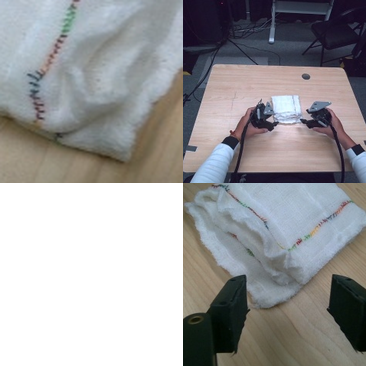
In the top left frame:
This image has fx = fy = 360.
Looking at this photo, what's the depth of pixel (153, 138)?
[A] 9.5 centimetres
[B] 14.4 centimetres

B

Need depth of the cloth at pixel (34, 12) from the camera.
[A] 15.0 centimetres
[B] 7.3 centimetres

A

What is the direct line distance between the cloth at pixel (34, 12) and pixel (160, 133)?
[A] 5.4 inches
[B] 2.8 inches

B

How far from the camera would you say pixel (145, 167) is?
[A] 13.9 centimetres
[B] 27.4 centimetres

A

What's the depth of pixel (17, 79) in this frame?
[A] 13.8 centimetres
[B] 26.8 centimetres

A

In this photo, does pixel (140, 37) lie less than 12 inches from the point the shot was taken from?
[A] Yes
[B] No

A

